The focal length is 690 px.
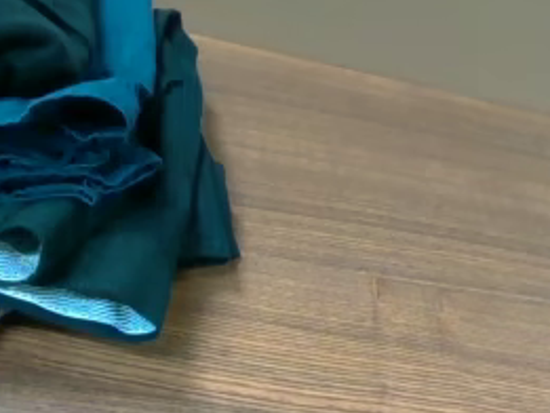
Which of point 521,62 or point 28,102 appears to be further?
point 521,62

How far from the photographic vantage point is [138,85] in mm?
330

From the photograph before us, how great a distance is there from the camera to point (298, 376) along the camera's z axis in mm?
323

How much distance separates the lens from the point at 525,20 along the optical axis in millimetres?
574

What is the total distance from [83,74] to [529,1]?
407mm

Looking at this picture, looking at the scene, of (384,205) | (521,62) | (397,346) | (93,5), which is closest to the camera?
(397,346)

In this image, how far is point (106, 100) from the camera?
0.936 feet

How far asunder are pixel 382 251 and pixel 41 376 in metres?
0.201

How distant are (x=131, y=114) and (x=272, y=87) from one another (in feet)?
0.888

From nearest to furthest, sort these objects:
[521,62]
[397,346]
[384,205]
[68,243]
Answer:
[68,243], [397,346], [384,205], [521,62]

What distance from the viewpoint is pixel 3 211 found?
270 mm

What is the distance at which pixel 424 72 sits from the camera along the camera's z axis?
24.15 inches

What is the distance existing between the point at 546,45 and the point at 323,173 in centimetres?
27.1

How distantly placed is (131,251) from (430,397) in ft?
0.508

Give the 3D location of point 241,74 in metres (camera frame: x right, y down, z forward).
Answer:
(-0.027, -0.109, 0.559)

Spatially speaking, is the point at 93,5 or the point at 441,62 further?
the point at 441,62

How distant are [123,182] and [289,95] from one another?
26.5cm

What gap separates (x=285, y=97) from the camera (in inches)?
21.40

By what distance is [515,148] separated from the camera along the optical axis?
21.89 inches

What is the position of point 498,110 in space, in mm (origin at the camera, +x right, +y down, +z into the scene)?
(206, -88, 612)

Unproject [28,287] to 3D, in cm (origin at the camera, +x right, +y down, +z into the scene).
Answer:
(-9.4, 3.0, 27.3)

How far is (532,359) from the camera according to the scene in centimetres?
36.2

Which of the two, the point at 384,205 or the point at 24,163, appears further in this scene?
the point at 384,205
